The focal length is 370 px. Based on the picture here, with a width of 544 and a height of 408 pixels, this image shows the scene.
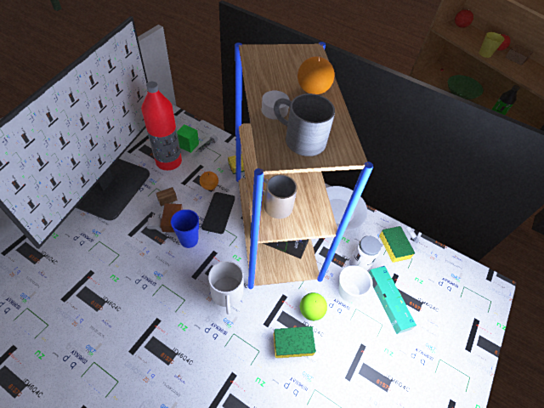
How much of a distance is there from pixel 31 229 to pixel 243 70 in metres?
0.65

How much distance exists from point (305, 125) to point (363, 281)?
0.57 m

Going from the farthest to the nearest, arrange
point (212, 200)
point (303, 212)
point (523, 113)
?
point (523, 113) → point (212, 200) → point (303, 212)

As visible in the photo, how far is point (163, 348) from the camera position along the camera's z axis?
925 millimetres

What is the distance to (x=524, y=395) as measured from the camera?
159.7 cm

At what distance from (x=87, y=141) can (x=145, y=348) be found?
565mm

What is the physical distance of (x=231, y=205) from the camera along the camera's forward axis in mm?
1182

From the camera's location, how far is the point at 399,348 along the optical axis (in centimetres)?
96.8

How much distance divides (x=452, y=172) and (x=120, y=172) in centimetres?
116.4

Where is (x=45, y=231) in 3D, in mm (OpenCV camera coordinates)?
(-592, 72, 976)

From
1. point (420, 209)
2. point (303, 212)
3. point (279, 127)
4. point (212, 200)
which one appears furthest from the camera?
point (420, 209)

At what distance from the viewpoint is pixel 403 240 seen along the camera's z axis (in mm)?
1118

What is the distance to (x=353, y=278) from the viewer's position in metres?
1.05

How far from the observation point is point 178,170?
1259 mm

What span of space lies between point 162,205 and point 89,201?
0.720 ft

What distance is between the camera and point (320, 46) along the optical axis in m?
0.88

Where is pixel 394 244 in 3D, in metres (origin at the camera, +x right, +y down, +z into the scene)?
(0.365, 0.120, 1.109)

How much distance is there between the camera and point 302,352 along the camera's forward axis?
2.992 ft

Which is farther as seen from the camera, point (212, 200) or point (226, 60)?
point (226, 60)

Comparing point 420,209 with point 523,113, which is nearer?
point 420,209

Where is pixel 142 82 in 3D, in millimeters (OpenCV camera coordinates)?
(-401, -377, 1154)

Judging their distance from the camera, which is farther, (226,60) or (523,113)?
(523,113)

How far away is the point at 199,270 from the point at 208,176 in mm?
304
